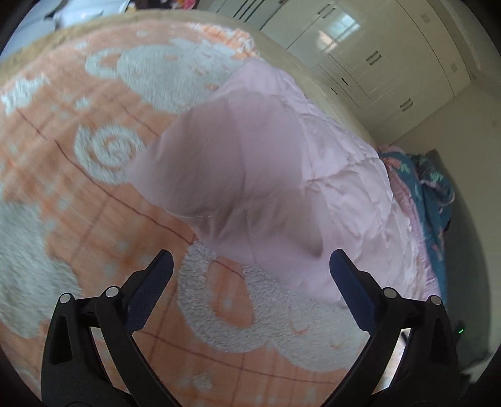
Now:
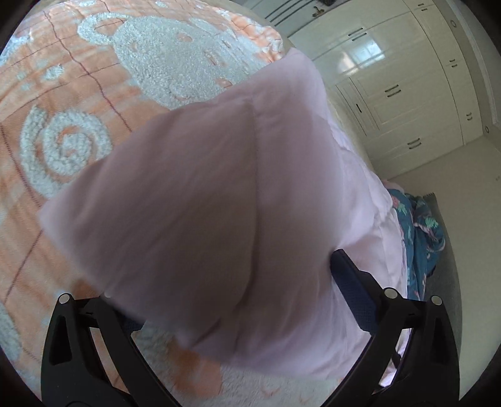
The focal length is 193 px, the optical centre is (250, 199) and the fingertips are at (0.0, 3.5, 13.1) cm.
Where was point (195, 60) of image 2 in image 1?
[185, 74]
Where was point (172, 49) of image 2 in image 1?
[165, 70]
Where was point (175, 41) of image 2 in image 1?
[165, 62]
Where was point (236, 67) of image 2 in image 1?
[218, 72]
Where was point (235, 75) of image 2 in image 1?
[219, 79]
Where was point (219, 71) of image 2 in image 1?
[206, 79]
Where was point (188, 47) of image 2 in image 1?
[176, 65]
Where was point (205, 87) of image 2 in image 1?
[198, 94]
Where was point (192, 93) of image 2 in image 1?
[190, 100]
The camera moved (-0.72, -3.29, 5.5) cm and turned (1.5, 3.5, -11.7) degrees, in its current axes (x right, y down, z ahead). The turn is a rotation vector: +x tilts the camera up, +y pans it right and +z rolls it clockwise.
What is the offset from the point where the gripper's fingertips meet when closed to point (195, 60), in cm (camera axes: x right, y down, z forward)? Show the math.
In image 1: (185, 74)
Lens distortion: too large to triangulate
Estimated depth ≈ 17.8 cm
Right of the camera ≈ -6.5 cm
Down from the camera ≈ -16.4 cm
Offset = (right, down, depth) − fingertips = (-6.5, -16.4, 17.8) − (0.0, 3.5, 13.1) = (-6.5, -19.9, 4.7) cm
Between the fingers? no
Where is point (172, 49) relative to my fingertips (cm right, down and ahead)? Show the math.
In image 1: (165, 70)
Lens distortion: too large to triangulate
Estimated depth ≈ 15.4 cm
Right of the camera ≈ -8.8 cm
Down from the camera ≈ -16.8 cm
Offset = (right, down, depth) − fingertips = (-8.8, -16.8, 15.4) − (0.0, 3.5, 13.1) = (-8.8, -20.3, 2.3) cm
Between the fingers? no
